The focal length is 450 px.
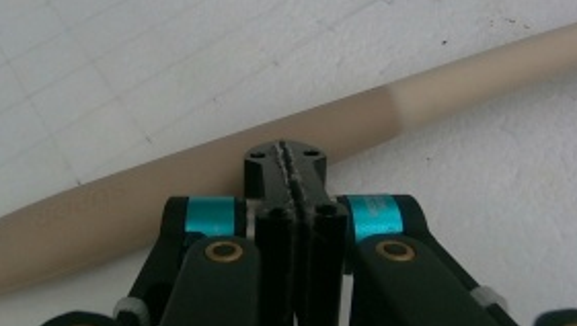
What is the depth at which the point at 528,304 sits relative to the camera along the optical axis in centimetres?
11.0

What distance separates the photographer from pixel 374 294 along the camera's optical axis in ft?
0.205

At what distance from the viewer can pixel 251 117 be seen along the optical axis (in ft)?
0.443

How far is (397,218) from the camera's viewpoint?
0.076 meters

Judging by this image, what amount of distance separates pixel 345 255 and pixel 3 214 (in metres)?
0.099

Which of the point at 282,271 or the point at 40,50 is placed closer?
the point at 282,271

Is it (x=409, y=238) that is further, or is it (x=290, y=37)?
(x=290, y=37)

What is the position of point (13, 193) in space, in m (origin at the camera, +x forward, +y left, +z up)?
(0.121, 0.080, -0.009)

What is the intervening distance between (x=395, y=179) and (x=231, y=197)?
0.203 feet

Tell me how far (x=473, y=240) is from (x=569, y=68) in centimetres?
5.8

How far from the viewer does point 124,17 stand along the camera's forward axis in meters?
0.156

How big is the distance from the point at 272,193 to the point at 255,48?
84 mm

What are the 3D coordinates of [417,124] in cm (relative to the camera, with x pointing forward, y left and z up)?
(11.6, -3.2, 1.0)

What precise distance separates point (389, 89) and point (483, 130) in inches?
1.59

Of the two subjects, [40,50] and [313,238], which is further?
[40,50]

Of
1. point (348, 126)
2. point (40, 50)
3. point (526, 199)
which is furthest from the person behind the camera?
point (40, 50)

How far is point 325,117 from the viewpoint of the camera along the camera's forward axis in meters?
0.100

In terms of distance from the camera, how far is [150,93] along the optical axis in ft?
0.456

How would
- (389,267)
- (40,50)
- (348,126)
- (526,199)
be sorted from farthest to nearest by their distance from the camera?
1. (40,50)
2. (526,199)
3. (348,126)
4. (389,267)

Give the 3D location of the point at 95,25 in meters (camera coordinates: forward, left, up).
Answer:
(0.154, 0.070, 0.050)

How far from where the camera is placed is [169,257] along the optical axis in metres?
0.070

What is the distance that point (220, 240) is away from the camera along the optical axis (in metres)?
0.067

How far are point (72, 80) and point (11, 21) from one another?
0.140 ft
